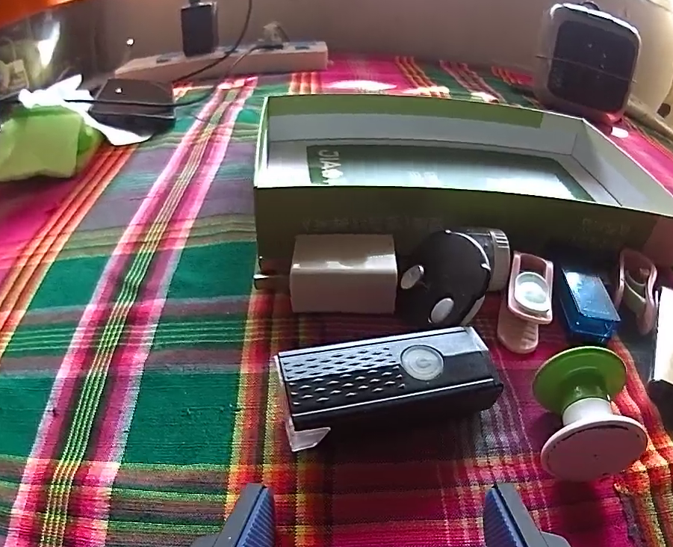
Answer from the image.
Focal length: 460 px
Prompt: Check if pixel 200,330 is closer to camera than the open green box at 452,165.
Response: yes

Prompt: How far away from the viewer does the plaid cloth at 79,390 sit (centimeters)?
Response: 15.0 cm

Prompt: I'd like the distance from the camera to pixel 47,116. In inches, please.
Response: 10.5 in

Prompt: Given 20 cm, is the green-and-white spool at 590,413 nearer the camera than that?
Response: yes

